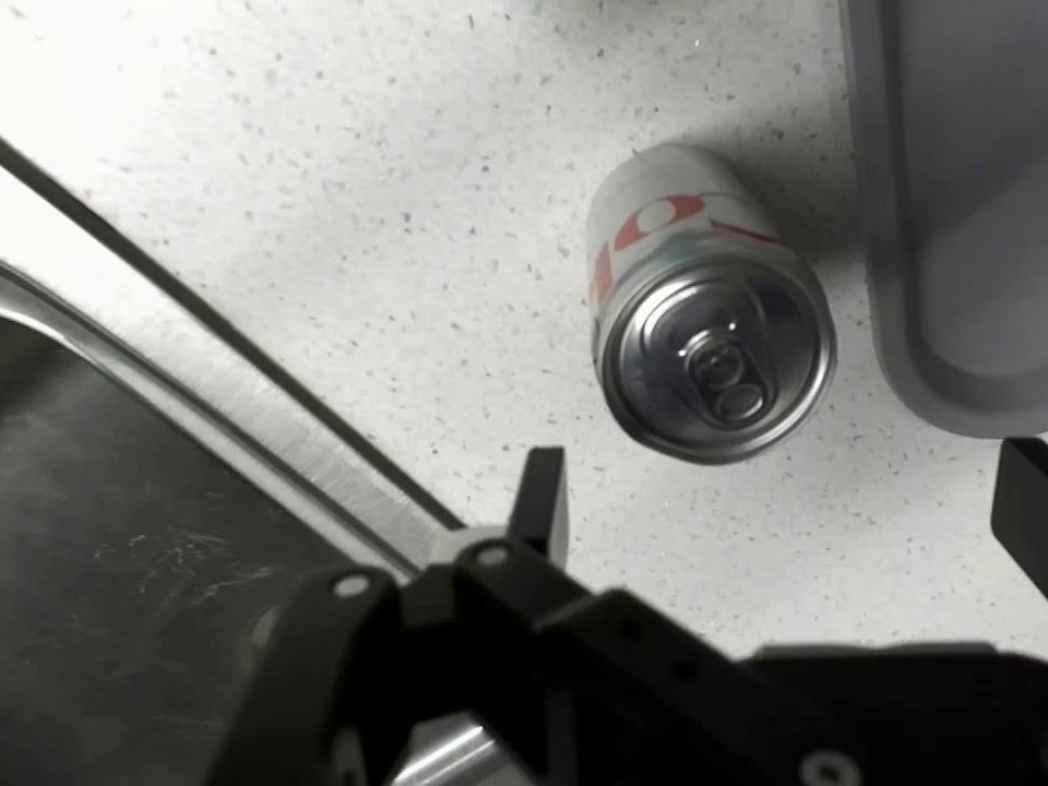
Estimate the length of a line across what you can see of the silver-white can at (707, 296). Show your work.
Physical size ≈ 5.0 cm
Endpoints: (599, 382), (782, 238)
Size in the image = sqrt((782 - 599)^2 + (382 - 238)^2) = 233 px
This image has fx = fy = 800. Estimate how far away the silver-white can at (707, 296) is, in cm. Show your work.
Depth = focal length * physical size / size in the image = 800 * 5.0 / 233 = 17.2 cm
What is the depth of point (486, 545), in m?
0.118
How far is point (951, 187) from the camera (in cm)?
26.8
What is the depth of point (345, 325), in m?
0.280
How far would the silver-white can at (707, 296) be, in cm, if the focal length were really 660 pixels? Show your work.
Depth = focal length * physical size / size in the image = 660 * 5.0 / 233 = 14.2 cm
